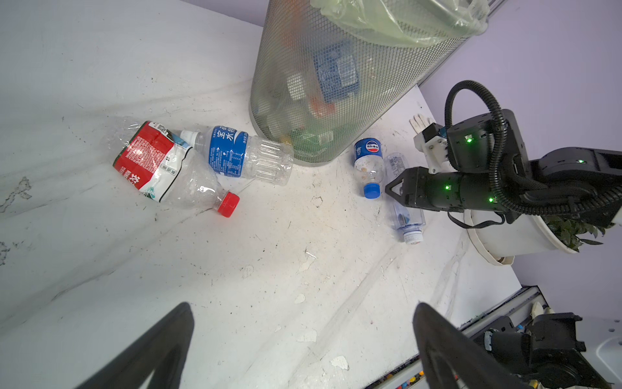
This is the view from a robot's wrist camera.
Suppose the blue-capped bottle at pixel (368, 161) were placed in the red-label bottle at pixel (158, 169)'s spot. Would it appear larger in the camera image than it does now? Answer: yes
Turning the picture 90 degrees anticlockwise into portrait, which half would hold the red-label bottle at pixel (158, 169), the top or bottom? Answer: bottom
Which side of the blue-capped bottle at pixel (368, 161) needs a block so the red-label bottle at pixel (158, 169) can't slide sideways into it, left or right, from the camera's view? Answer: left
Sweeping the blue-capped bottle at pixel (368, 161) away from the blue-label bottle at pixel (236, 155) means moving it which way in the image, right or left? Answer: right
